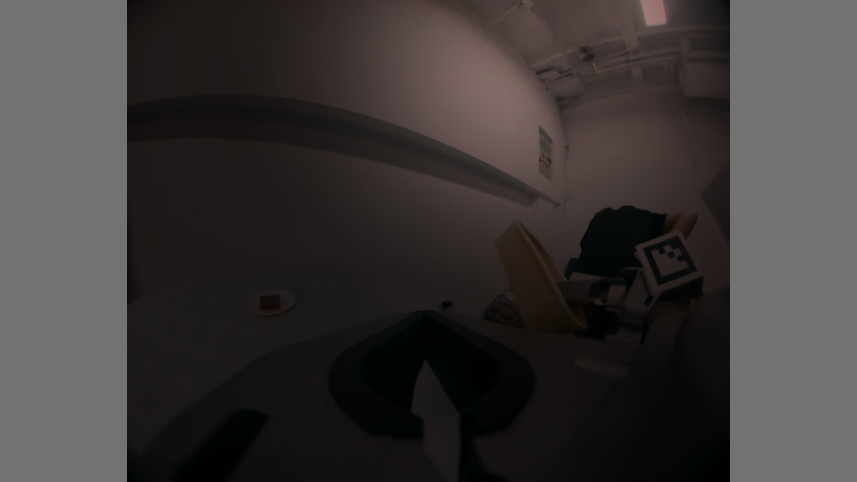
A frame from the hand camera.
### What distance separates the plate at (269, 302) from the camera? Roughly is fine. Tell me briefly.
Roughly 37 cm.

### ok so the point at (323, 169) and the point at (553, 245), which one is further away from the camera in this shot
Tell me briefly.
The point at (553, 245).

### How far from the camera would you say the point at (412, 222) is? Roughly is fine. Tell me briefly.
104 cm or so.

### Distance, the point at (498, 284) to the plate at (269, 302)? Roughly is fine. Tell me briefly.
Approximately 178 cm.

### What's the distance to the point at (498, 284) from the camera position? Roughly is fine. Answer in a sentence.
I'd estimate 167 cm.

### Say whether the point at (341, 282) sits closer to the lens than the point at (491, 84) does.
Yes

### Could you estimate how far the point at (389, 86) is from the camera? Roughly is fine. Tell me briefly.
Somewhere near 67 cm.

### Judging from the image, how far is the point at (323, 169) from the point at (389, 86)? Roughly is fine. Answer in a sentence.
I get 56 cm.

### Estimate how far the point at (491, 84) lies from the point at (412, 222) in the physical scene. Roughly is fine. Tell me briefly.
Roughly 131 cm.

